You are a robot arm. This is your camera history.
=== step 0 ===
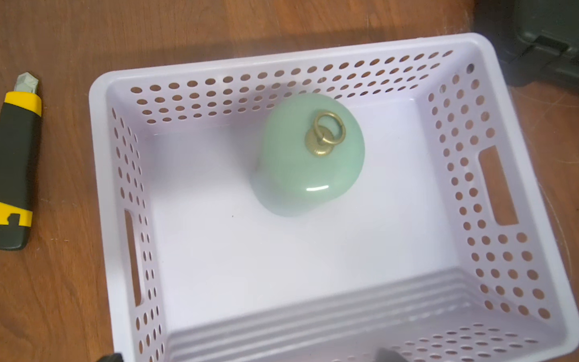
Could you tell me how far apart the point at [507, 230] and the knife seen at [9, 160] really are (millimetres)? roughly 452 mm
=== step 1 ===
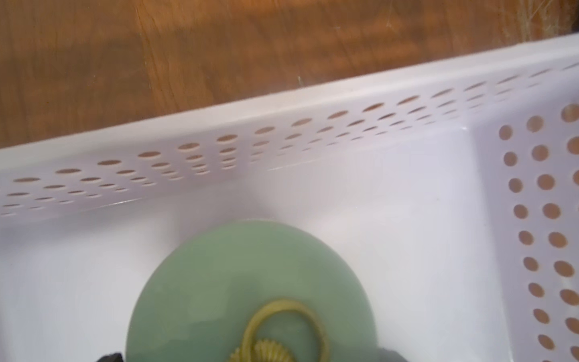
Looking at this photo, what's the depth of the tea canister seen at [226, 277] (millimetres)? roughly 76 mm
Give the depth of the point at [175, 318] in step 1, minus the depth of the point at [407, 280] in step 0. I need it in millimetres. -220 mm
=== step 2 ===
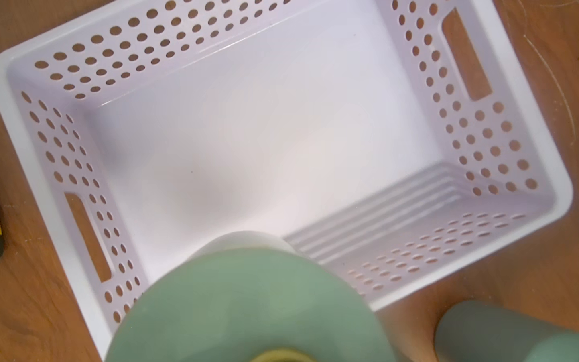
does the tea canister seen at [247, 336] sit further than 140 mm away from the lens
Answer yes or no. no
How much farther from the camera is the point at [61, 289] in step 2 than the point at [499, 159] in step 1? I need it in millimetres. 41 mm
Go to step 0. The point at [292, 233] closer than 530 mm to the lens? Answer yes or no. yes
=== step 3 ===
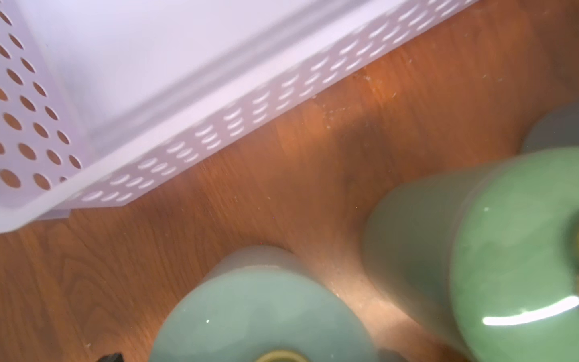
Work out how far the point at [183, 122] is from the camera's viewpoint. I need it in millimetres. roughly 90 mm
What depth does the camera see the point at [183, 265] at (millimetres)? roughly 164 mm
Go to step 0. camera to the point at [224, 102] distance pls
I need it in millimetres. roughly 256 mm
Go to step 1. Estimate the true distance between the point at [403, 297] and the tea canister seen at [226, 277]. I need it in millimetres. roughly 147 mm
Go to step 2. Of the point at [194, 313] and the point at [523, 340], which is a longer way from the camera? the point at [523, 340]
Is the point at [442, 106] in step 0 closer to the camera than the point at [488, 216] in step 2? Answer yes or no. no
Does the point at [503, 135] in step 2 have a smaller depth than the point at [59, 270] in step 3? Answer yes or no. no
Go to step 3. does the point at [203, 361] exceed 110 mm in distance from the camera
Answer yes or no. no
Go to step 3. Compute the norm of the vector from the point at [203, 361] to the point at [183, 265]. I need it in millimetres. roughly 102 mm
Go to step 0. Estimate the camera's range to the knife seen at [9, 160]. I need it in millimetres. roughly 216 mm
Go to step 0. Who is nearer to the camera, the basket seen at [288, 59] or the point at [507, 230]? the basket seen at [288, 59]
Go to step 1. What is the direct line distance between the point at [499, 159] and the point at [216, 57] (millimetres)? roughly 184 mm
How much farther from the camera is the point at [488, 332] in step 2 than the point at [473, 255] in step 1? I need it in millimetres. 40 mm
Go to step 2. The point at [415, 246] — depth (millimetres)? roughly 245 mm
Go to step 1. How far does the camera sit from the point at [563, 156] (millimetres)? roughly 153 mm
